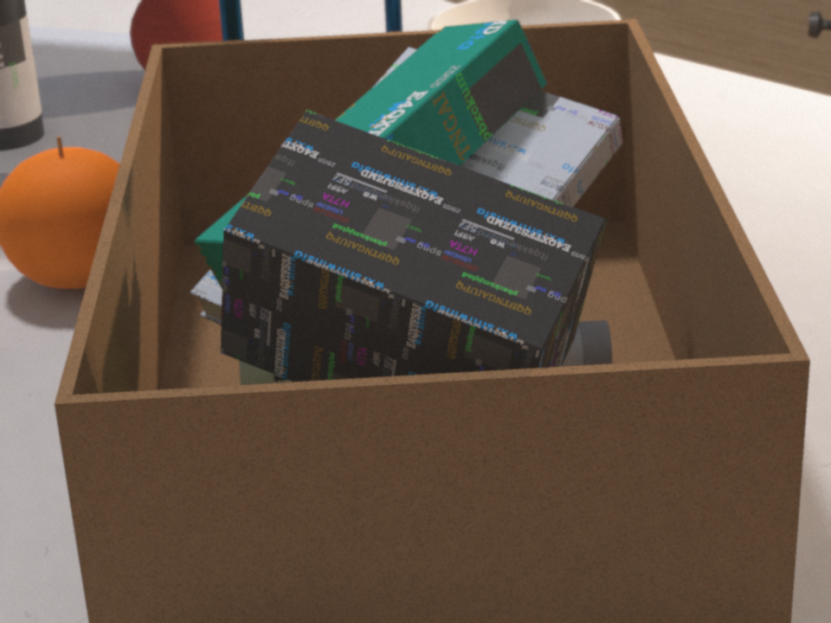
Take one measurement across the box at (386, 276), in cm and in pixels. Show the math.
Actual size ~ 14.2 cm
Edges: (231, 220), (570, 344)
Apparent size = sqrt((570 - 231)**2 + (344 - 220)**2) = 361 px
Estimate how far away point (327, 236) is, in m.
0.63
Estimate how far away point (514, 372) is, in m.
0.60
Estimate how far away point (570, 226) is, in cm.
64.2
